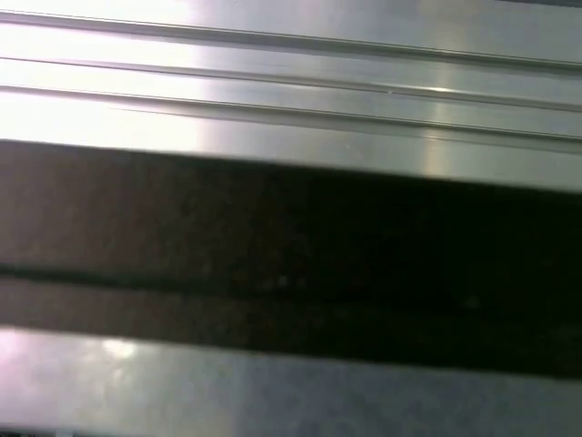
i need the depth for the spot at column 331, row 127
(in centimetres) 19.6 centimetres.
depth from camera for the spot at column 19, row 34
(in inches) 7.5 inches.
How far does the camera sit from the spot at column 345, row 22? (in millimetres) 188 millimetres.
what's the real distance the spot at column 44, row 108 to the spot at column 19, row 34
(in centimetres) 4.1 centimetres.
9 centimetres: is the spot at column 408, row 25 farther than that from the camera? Yes.
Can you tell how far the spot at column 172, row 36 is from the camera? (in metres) 0.190 metres.
